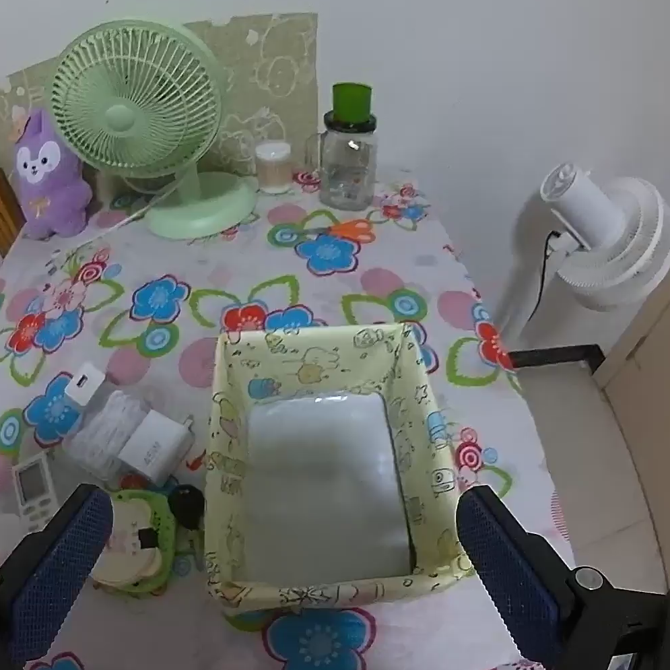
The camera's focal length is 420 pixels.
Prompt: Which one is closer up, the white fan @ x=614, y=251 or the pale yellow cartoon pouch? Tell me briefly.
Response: Should be the pale yellow cartoon pouch.

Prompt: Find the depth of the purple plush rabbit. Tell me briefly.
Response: 21.1 inches from the camera.

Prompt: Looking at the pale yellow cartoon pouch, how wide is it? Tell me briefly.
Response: 6.2 inches

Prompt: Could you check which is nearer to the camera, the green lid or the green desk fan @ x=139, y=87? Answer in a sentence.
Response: The nearer one is the green desk fan.

